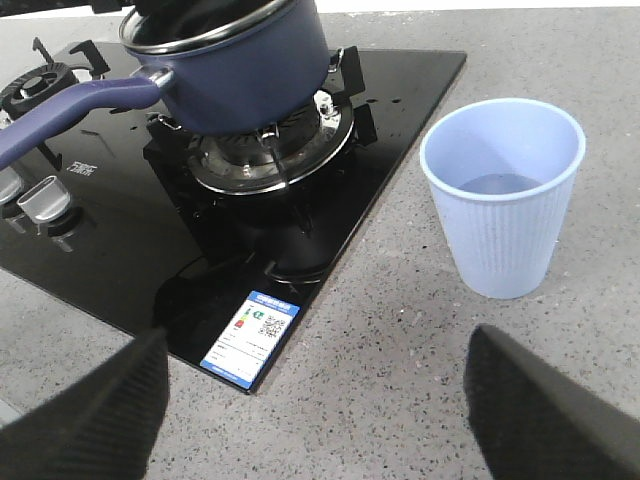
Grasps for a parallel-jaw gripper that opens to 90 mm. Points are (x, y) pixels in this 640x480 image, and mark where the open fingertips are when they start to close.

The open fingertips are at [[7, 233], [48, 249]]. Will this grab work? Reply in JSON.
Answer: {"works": false, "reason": "misses"}

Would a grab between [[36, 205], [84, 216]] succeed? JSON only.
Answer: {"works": true}

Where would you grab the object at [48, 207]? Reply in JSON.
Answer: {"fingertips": [[29, 238], [85, 185]]}

